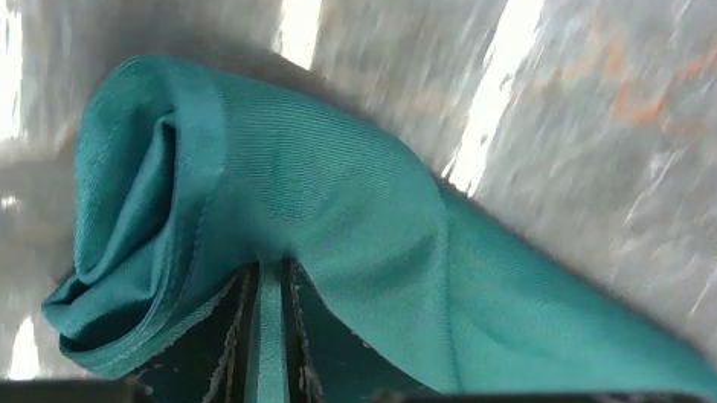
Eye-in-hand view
[INFO] fingertip-to-fabric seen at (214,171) lateral offset: left 1 centimetre
